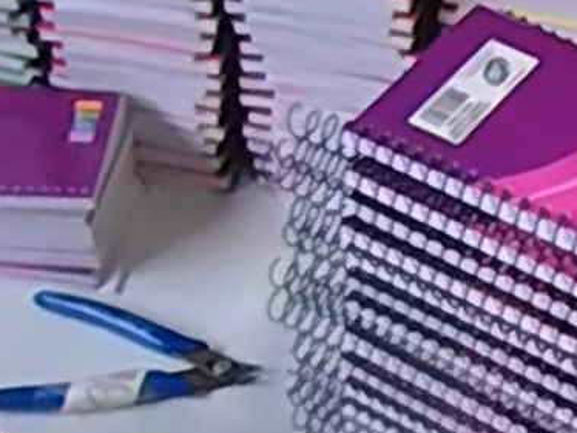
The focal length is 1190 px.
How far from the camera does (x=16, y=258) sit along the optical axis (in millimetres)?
603

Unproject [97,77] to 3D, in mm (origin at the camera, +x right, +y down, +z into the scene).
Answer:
(-96, -70, 615)

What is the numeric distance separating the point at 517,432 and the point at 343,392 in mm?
77

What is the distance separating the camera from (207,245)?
24.21 inches

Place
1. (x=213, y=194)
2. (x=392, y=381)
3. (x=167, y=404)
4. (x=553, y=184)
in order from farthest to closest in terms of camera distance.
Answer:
(x=213, y=194)
(x=167, y=404)
(x=392, y=381)
(x=553, y=184)

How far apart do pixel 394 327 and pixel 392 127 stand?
0.244 ft

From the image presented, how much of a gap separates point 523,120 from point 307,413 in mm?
162

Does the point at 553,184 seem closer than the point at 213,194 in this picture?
Yes

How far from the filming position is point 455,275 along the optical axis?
0.367 metres

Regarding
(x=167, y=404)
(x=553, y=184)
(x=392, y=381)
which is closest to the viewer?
(x=553, y=184)

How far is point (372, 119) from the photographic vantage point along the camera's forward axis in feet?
1.224

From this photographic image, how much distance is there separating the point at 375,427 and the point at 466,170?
0.435 ft

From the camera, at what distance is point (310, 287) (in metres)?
0.424

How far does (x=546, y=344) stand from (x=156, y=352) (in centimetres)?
25.3

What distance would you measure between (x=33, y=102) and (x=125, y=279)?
10.6 cm

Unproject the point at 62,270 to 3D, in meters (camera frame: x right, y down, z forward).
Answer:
(-0.112, 0.027, 0.601)

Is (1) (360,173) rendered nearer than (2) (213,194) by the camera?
Yes

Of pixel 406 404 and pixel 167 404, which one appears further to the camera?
pixel 167 404

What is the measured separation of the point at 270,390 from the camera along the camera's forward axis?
559 millimetres

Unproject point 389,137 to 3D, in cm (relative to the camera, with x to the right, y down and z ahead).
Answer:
(3.1, -2.4, 36.7)

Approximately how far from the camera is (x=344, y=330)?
42.8cm

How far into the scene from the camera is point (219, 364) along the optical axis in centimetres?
56.2

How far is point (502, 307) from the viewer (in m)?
0.361
